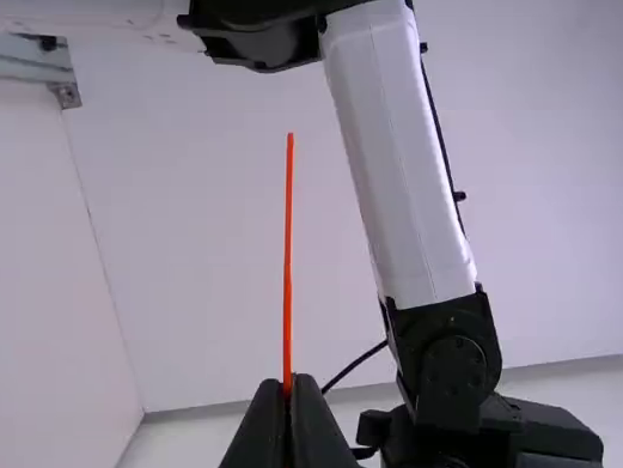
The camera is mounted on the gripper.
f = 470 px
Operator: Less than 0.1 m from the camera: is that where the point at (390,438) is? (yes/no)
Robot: No.
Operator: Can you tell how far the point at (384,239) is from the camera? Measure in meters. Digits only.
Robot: 0.277
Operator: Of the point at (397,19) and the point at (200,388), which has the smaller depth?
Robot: point at (397,19)
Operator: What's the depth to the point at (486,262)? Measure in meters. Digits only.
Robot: 0.867
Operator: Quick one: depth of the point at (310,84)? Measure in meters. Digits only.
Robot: 0.790
